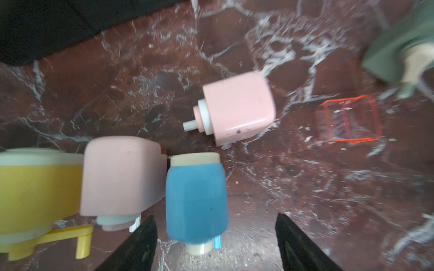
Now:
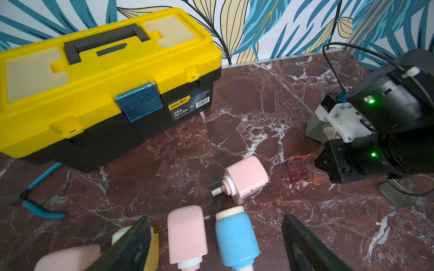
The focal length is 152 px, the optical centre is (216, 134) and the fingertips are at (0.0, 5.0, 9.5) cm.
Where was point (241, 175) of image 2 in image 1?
[225, 103]
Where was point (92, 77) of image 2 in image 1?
out of view
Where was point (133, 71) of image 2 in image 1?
out of view
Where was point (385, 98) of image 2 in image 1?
out of view
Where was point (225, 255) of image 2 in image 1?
[170, 222]
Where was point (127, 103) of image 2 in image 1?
out of view
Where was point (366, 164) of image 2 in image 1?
out of view
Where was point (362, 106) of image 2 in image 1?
out of view
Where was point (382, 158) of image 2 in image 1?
out of view
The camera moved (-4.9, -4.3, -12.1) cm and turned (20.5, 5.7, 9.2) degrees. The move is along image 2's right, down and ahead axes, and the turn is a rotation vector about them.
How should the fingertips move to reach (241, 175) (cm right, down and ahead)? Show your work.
Same point in image 1: (225, 103)
Lens distortion: small
With the camera's turn undone = (225, 103) rotated by (-20.5, -5.7, -9.2) degrees = (209, 158)
Shift in x = 209 - 241 = -32 px
Pixels from centre = 209 - 216 = -7 px
Depth = (focal length * move right - pixels from centre * move ahead) / shift = (152 * (-4.9) - (-7) * (-12.1)) / (-32) = (-744.8 - 84.7) / (-32) = -829.5 / (-32) = 25.9 cm
Right of the camera: about 4.2 cm
Down from the camera: about 6.6 cm
From the fingertips = (right, down, depth) - fingertips = (4.2, 6.6, 25.9) - (0.0, 5.0, 9.5) = (4.2, 1.6, 16.4) cm
Would closing now pinch that exact spot? no
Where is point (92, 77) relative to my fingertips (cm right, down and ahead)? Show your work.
Same point in image 1: out of view, so can't triangulate
Depth by eye: about 21.8 cm
Right of the camera: about -17.8 cm
Down from the camera: about -7.7 cm
From the fingertips = (right, down, depth) - fingertips = (-17.8, -7.7, 21.8) - (0.0, 5.0, 9.5) = (-17.8, -12.7, 12.3) cm
Would closing now pinch that exact spot? no
